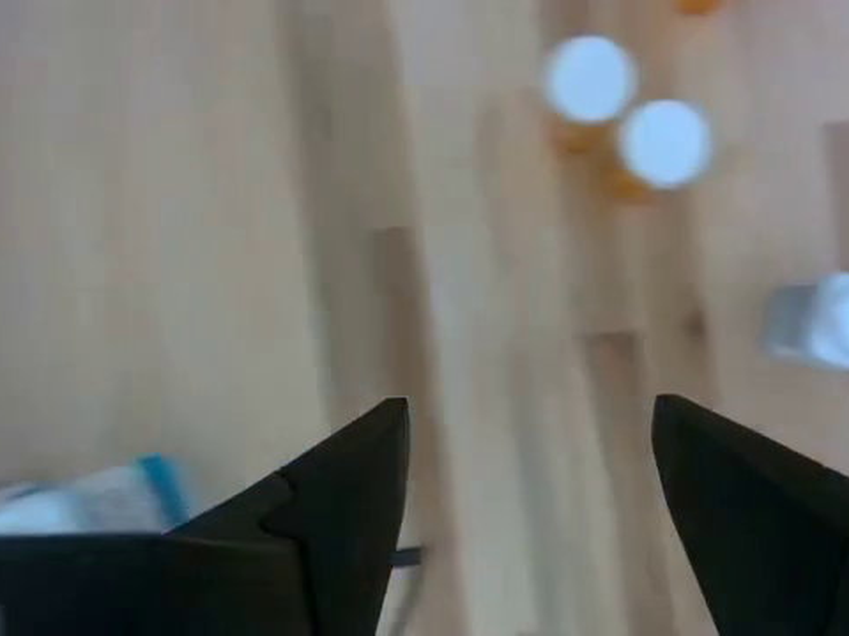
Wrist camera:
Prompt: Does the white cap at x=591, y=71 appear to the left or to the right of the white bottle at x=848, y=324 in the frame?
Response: left

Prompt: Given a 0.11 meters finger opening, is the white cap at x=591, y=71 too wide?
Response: no

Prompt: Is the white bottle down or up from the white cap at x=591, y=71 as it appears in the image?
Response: down

